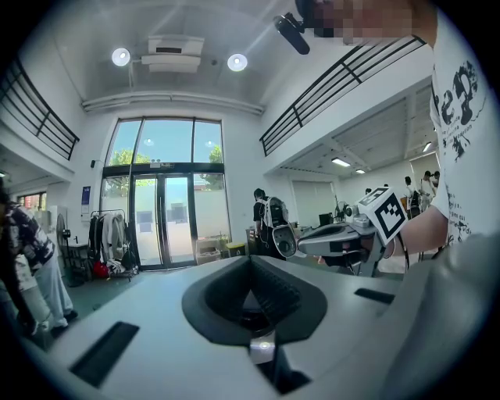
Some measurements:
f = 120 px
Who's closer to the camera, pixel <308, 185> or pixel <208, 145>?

pixel <208, 145>

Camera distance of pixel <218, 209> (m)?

3.55 m

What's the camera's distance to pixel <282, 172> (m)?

4.50 m

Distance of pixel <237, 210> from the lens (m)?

3.58 m

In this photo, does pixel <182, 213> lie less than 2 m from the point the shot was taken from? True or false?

false

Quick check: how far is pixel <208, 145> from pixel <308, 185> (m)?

4.49 m

